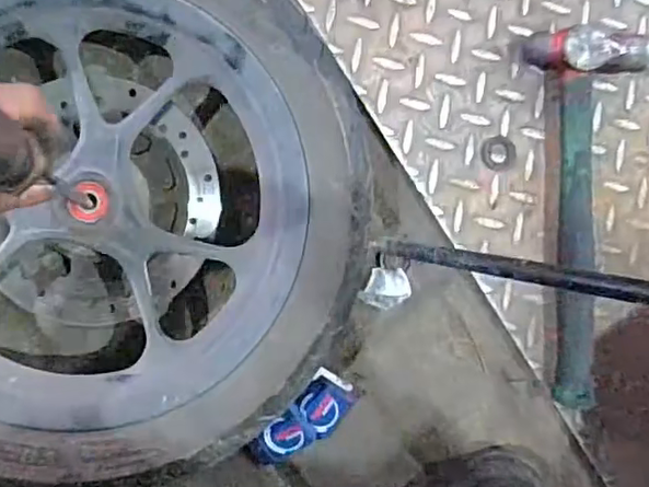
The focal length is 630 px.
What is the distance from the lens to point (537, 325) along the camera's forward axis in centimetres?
63.3

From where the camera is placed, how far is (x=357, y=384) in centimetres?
62.1

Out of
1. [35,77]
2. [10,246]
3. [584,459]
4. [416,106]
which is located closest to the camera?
[10,246]

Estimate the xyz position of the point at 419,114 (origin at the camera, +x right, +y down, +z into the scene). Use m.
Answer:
(0.085, -0.121, 0.589)

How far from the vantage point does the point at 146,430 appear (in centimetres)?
46.1

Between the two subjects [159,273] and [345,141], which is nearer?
[345,141]

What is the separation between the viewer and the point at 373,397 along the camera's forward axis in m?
0.628

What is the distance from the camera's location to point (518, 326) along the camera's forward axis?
634 mm

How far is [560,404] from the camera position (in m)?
0.648

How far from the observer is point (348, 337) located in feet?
2.011

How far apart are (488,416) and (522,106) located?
0.300 meters

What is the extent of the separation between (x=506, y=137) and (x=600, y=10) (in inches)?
6.13

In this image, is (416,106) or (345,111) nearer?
(345,111)

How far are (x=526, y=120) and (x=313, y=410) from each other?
333 mm

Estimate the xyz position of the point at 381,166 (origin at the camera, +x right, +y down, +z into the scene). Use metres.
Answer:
(0.050, -0.073, 0.599)

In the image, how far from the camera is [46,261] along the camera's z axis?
1.719 feet

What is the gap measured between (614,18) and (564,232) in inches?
8.44

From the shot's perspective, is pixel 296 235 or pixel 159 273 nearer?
pixel 296 235

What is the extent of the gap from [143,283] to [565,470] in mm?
451

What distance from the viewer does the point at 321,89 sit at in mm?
470

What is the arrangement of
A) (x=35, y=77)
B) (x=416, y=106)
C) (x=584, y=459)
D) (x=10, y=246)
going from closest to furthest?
1. (x=10, y=246)
2. (x=35, y=77)
3. (x=416, y=106)
4. (x=584, y=459)

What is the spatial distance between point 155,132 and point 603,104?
0.425m

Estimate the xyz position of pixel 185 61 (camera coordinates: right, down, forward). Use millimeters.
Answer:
(-111, -144, 481)
